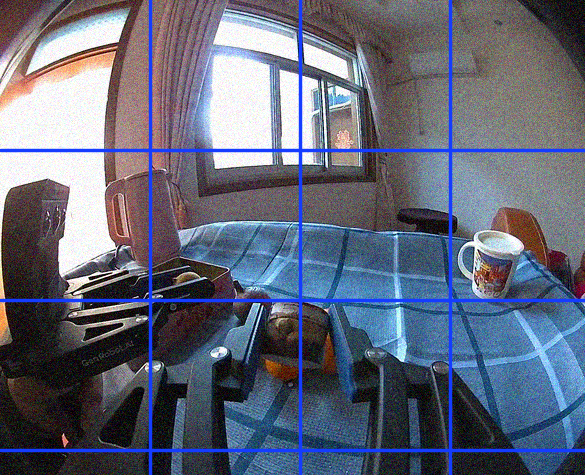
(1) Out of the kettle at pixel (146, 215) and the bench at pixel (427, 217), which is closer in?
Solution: the kettle
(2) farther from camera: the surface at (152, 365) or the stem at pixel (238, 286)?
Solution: the stem at pixel (238, 286)
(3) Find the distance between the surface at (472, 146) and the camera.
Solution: 152.9 centimeters
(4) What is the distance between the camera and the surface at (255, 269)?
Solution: 41.9 centimeters
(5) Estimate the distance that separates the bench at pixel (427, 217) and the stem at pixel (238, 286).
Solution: 195.3 centimeters
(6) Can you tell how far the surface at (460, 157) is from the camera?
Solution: 167.9 centimeters
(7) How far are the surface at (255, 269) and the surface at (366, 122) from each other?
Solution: 229.1 centimeters
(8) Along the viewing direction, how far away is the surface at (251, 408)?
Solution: 15.5 centimeters
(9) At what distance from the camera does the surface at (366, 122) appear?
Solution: 201.9 centimeters
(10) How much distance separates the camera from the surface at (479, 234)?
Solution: 28.4 centimeters
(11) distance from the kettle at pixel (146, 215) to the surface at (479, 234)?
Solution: 68.6 centimeters
